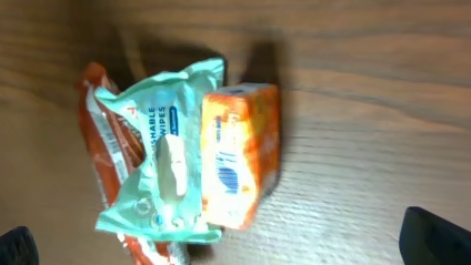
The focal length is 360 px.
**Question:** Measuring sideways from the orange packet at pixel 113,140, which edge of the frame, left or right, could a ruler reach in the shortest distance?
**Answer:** left

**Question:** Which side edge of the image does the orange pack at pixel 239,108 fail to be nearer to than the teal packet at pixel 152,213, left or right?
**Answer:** left

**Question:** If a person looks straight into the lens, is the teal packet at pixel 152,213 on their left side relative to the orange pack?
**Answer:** no

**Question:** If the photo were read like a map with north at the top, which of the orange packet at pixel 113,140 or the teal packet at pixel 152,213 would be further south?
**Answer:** the teal packet

